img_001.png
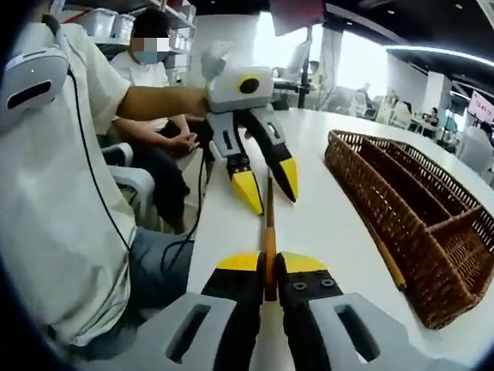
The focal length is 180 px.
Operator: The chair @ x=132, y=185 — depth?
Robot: 17.1 inches
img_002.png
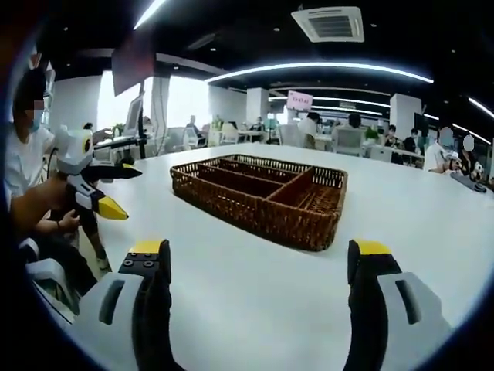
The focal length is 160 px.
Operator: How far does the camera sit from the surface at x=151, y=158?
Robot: 27.8 inches
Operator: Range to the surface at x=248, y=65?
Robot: 156.0 inches
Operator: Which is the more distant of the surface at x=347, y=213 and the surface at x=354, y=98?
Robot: The surface at x=354, y=98
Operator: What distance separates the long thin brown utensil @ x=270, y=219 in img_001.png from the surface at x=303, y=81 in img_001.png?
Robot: 36.4 inches
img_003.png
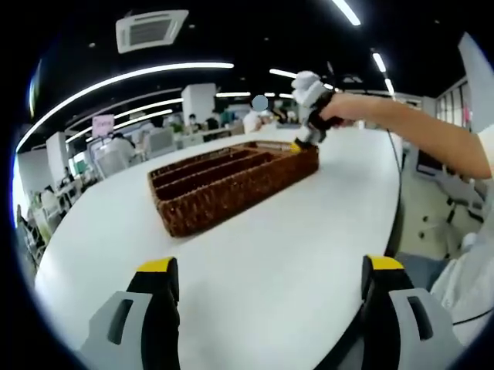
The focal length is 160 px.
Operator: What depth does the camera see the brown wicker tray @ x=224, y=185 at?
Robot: 8.5 inches
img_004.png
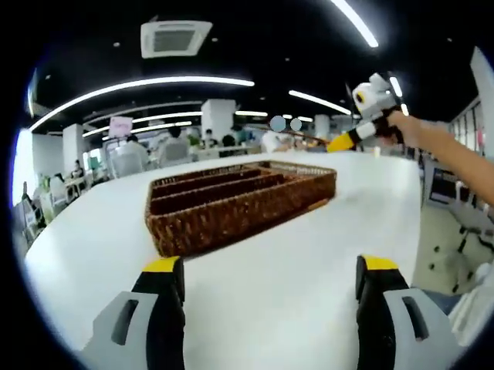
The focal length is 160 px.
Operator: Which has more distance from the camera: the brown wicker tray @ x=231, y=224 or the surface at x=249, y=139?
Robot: The surface at x=249, y=139
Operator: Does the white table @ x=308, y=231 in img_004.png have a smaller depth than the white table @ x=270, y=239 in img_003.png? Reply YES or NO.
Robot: NO
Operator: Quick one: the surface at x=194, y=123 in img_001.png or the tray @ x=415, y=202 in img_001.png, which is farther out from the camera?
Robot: The surface at x=194, y=123 in img_001.png
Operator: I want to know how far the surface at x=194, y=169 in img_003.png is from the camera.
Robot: 13.6 inches
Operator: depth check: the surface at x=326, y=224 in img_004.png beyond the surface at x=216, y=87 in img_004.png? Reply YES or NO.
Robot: NO
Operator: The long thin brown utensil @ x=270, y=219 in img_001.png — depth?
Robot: 6.6 inches
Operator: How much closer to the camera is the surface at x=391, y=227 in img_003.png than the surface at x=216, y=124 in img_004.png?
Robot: 147.9 inches
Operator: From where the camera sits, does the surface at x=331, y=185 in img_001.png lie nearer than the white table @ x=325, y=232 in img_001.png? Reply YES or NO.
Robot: NO
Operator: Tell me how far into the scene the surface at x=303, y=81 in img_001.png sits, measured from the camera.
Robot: 32.4 inches
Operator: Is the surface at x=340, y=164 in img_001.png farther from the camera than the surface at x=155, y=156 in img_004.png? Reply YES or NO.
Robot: NO
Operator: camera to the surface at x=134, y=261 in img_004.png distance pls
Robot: 5.4 inches
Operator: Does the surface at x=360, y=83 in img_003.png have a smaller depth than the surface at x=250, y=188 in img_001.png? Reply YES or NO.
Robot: NO
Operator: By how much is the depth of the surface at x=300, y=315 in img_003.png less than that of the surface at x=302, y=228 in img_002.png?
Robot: 3.6 inches
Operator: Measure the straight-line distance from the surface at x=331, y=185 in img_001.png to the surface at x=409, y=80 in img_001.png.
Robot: 233.7 inches
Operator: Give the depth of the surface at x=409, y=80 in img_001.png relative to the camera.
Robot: 114.1 inches
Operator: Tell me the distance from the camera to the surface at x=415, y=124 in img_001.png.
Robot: 88.6 inches
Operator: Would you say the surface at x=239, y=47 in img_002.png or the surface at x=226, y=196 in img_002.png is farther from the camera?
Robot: The surface at x=239, y=47 in img_002.png
